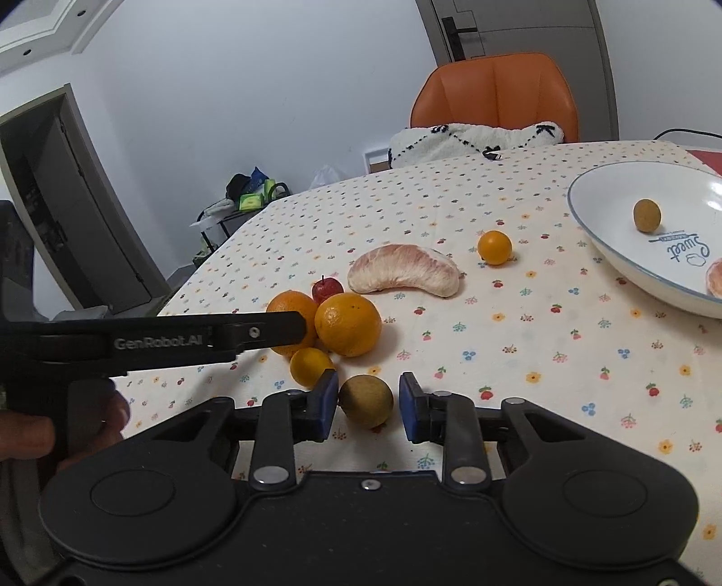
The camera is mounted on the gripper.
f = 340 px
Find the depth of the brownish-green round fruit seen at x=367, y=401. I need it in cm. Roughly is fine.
13 centimeters
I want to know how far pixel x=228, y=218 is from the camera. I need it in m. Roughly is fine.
1.91 meters
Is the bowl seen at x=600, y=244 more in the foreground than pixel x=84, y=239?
Yes
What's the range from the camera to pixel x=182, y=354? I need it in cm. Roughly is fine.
12 centimeters
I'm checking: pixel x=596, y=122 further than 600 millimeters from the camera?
Yes
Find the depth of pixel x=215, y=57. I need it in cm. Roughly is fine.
145 centimeters
